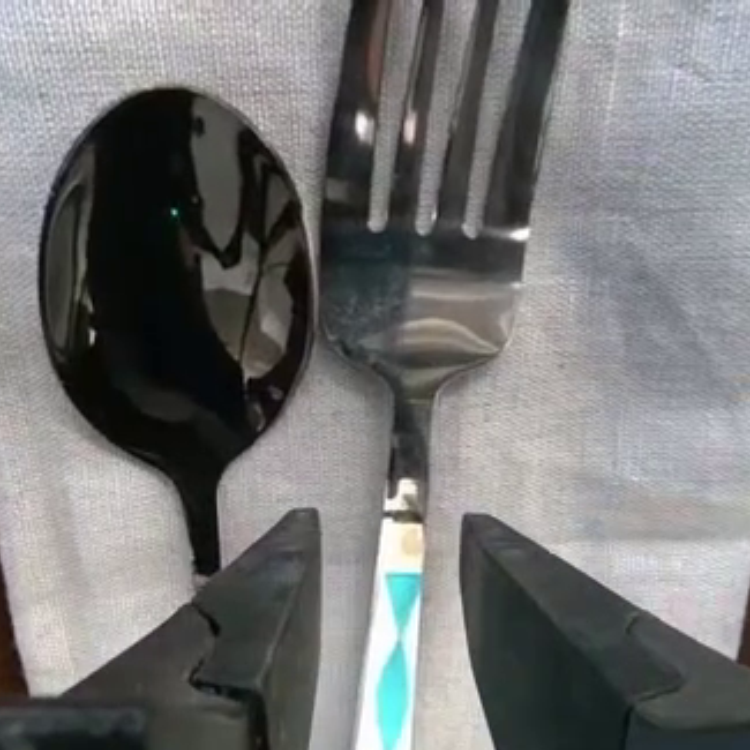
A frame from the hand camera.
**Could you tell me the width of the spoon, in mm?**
34

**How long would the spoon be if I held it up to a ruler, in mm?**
53

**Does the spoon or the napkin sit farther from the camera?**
napkin

